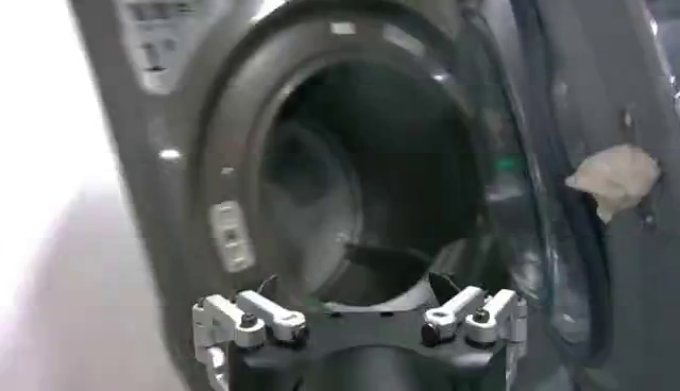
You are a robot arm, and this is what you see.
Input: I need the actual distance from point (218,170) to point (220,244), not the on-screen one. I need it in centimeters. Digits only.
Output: 9.1
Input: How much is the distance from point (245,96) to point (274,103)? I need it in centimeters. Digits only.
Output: 3.8
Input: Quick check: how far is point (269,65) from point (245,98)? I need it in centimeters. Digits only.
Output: 5.4
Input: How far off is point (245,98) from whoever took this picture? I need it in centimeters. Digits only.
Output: 43.8
